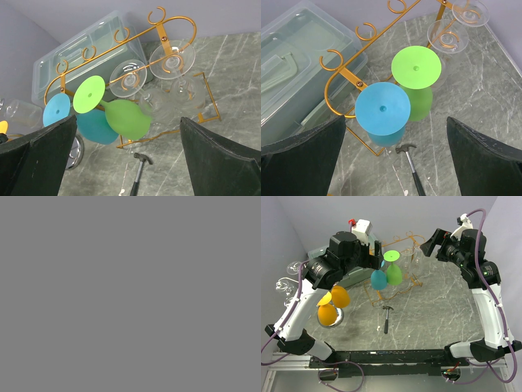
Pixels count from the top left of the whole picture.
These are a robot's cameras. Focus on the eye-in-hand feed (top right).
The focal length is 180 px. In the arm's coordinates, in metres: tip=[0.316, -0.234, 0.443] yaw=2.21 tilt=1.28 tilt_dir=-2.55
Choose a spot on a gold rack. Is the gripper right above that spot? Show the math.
Gold rack: at (348, 75)
Spot straight below the gripper: (389, 137)
Error right in the picture ≈ -0.062 m
Error up in the picture ≈ 0.092 m
Picture right, in the arm's axes = (cos(yaw), sin(yaw)) = (cos(2.21), sin(2.21)) = (-0.597, 0.803)
Picture up, in the arm's axes = (-sin(yaw), cos(yaw)) = (-0.803, -0.597)
Move = error right × picture right + error up × picture up = -0.062 × (-0.597, 0.803) + 0.092 × (-0.803, -0.597) = (-0.037, -0.105) m
Target = tip + move = (0.316, -0.234) + (-0.037, -0.105) = (0.279, -0.339) m
Length of the move = √((-0.037)² + (-0.105)²) = 0.111 m
Lined up (within 0.02 m)? 0.111 ≥ 0.02, so no
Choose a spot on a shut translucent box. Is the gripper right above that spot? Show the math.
Shut translucent box: at (267, 73)
Spot straight below the gripper: (389, 137)
Error right in the picture ≈ -0.256 m
Error up in the picture ≈ 0.149 m
Picture right, in the arm's axes = (cos(yaw), sin(yaw)) = (cos(2.21), sin(2.21)) = (-0.597, 0.803)
Picture up, in the arm's axes = (-sin(yaw), cos(yaw)) = (-0.803, -0.597)
Move = error right × picture right + error up × picture up = -0.256 × (-0.597, 0.803) + 0.149 × (-0.803, -0.597) = (0.033, -0.295) m
Target = tip + move = (0.316, -0.234) + (0.033, -0.295) = (0.349, -0.529) m
Length of the move = √(0.033² + (-0.295)²) = 0.297 m
Lined up (within 0.02 m)? 0.297 ≥ 0.02, so no
